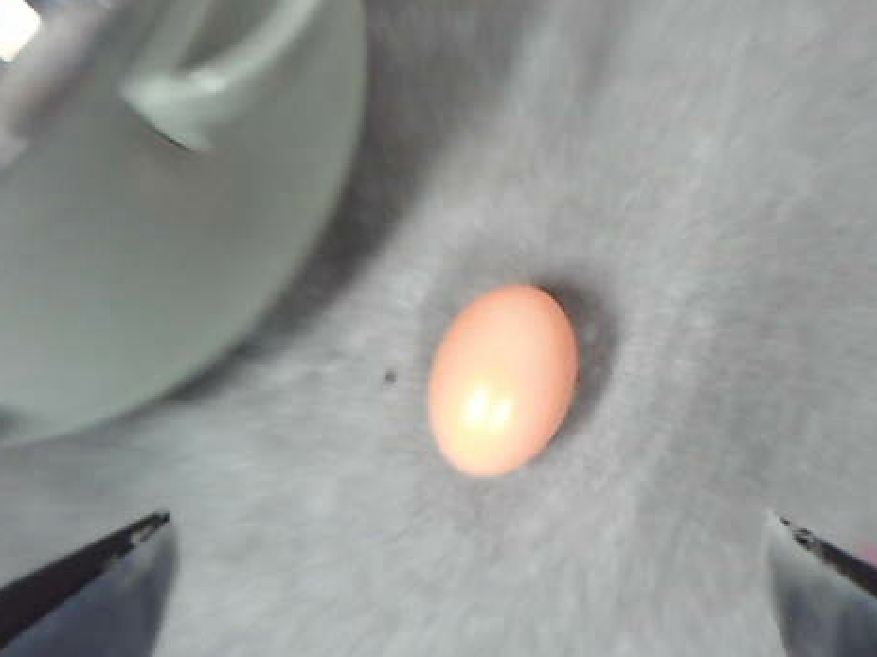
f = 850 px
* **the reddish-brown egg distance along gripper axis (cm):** 12.0
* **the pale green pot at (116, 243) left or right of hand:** left
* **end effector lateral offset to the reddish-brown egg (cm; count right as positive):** 0.3
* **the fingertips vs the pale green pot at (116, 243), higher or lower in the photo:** lower
